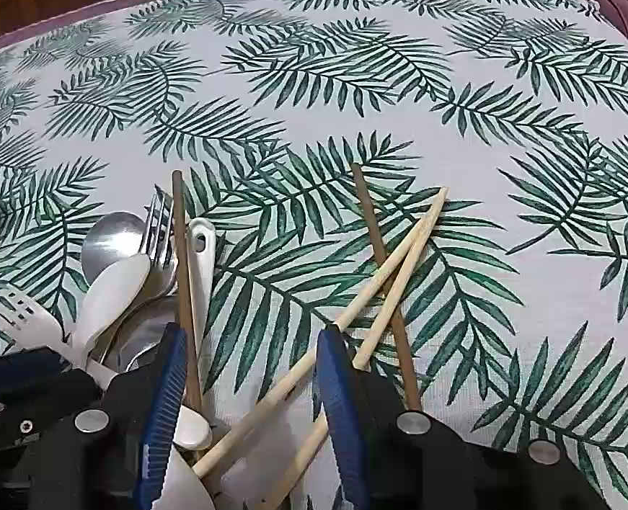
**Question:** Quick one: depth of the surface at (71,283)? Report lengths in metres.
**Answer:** That's 0.224 m.

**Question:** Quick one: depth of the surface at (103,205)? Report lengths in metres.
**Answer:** That's 0.265 m.

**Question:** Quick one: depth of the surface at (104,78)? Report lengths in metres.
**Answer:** That's 0.404 m.

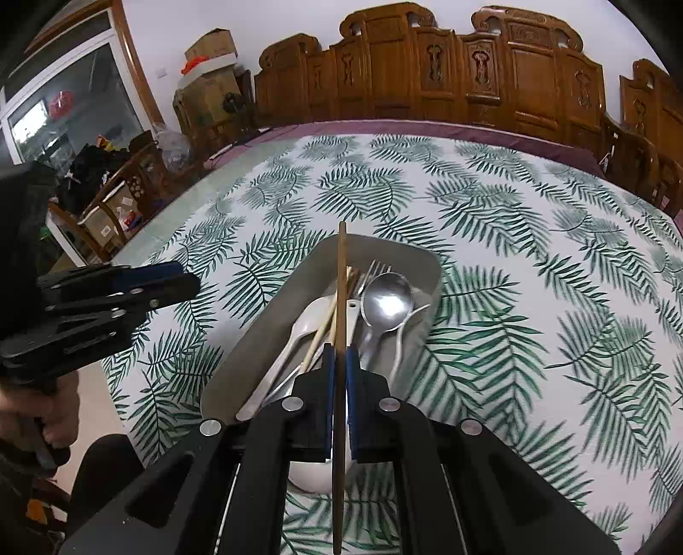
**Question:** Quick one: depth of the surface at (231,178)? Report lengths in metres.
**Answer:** That's 0.649 m.

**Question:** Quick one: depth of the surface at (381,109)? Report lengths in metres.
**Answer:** That's 1.114 m.

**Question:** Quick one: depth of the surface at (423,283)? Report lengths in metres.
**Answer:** That's 0.235 m.

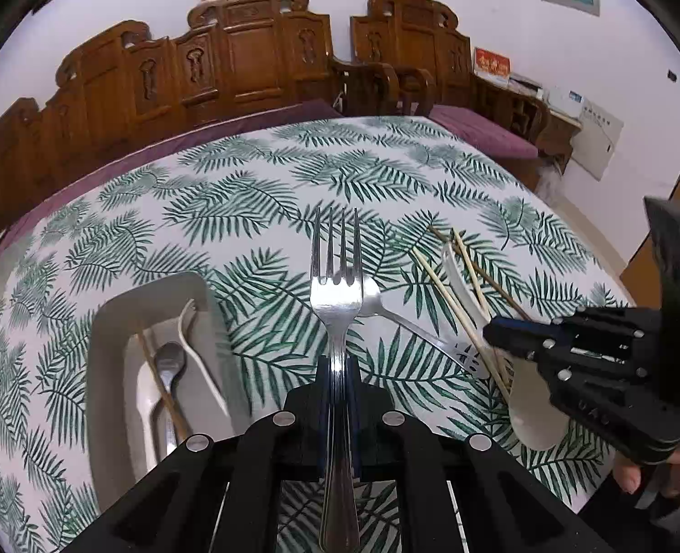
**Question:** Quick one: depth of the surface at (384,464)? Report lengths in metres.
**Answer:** That's 0.062 m.

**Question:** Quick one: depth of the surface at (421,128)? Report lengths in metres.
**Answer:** That's 0.596 m.

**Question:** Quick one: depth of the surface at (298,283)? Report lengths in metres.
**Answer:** That's 0.272 m.

